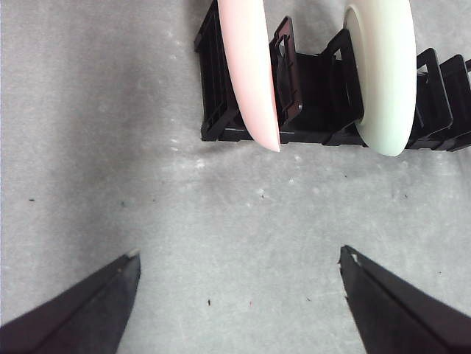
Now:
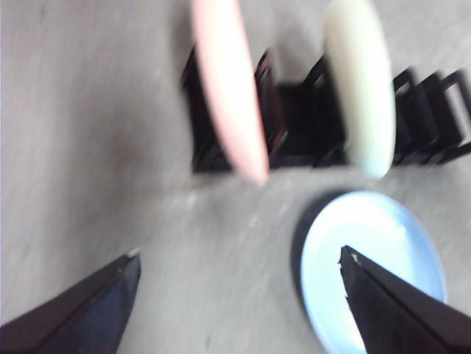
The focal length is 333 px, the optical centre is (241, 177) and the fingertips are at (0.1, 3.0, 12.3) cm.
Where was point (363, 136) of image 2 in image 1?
[378, 117]
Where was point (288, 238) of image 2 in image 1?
[294, 211]
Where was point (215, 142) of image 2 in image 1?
[229, 107]
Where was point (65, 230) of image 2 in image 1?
[69, 186]
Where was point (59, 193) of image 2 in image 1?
[65, 149]
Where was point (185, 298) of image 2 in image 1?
[188, 261]
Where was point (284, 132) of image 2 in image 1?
[298, 104]
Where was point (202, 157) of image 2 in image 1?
[212, 123]
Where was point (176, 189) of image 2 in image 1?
[184, 155]
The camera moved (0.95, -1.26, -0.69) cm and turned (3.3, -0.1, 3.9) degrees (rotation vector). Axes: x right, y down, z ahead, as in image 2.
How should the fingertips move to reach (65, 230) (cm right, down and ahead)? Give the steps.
Same point in image 1: (69, 186)
Lens distortion: small
Without the rotation = (69, 186) rotated by (-3.3, 0.1, -3.9) degrees = (71, 217)
Shift in y = 217 - 230 = -13 px
Pixels from centre = 217 - 177 = 40 px
Depth = (focal length * move down - pixels from centre * move ahead) / shift = (333 * (-1.26) - 40 * (-0.69)) / (-13) = (-419.58 - (-27.6)) / (-13) = -391.98 / (-13) = 30.2 cm
Right of the camera ≈ -15.8 cm
Down from the camera ≈ 4.7 cm
Offset = (right, down, depth) - fingertips = (-15.8, 4.7, 30.2) - (0.1, 3.0, 12.3) = (-15.9, 1.7, 17.9) cm
If I closed now, would that point be between the fingertips? no
